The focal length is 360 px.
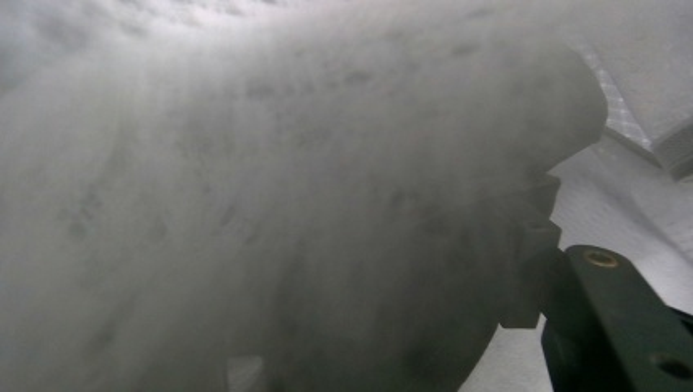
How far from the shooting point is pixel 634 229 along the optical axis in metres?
0.187

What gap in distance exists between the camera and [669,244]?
0.184m

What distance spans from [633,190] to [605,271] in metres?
0.172

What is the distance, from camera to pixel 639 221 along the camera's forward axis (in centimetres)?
19.0

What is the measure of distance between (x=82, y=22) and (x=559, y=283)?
0.263m

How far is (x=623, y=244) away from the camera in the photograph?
181 millimetres

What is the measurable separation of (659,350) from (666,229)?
0.605ft

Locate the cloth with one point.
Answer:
(286, 204)

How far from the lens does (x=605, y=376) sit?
0.178 feet

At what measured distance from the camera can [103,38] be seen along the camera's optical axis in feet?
0.661

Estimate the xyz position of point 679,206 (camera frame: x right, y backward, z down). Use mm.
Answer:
(183, -194, 6)

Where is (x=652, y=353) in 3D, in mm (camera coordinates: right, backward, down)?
(45, -52, 23)

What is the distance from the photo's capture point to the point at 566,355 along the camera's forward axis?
0.066m

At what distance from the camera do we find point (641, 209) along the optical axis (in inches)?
7.67
